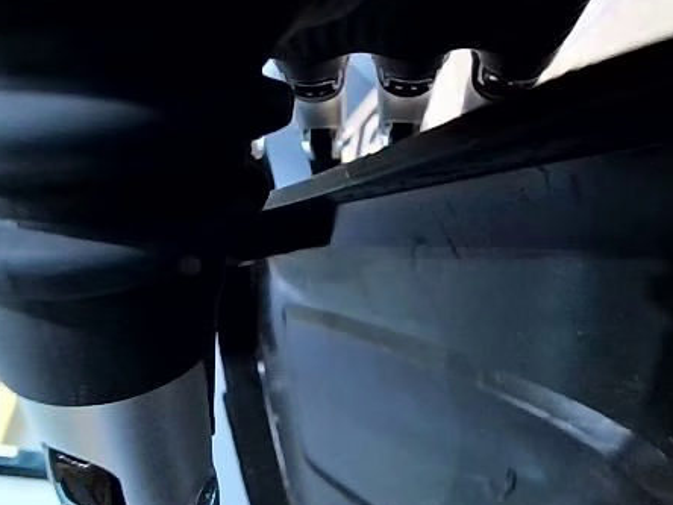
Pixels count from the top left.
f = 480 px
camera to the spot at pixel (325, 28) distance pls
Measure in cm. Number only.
8.2
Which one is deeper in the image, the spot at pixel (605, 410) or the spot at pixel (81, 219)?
spot at pixel (605, 410)
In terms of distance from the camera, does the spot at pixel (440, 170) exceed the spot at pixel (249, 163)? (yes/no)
yes
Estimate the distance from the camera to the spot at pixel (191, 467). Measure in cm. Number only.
8.5
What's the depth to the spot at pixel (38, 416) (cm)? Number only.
7.3
